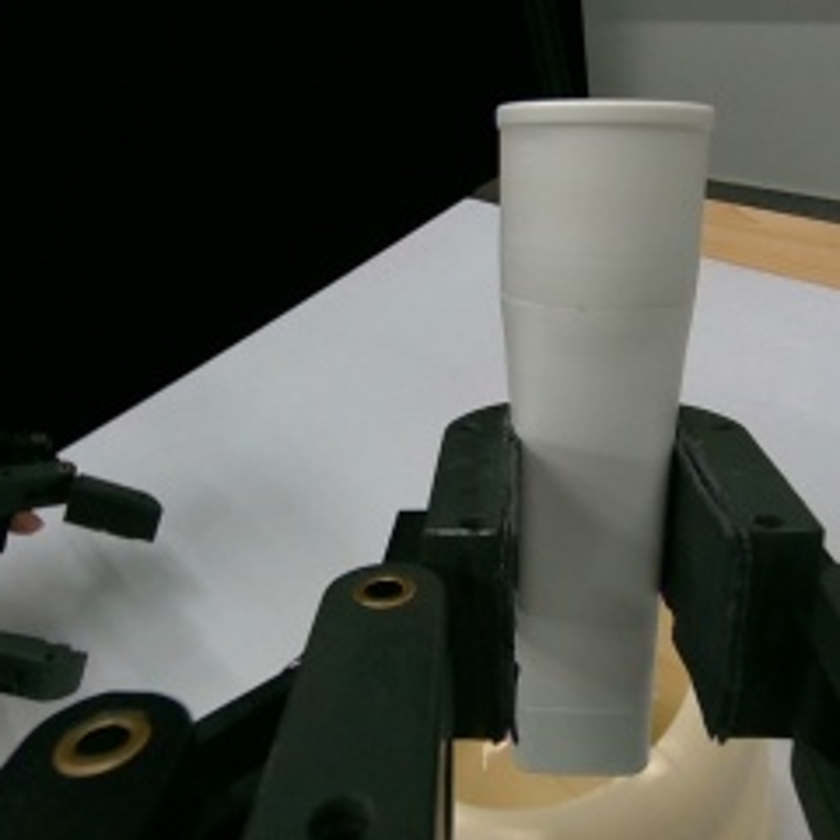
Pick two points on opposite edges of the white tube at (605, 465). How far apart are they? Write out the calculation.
Real size ≈ 8.0 cm
Opposite edges: (605, 99), (605, 771)
Size in the image = 771 − 99 = 672 px
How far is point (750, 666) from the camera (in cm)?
7.5
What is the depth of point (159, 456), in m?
0.449
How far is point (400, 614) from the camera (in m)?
0.066
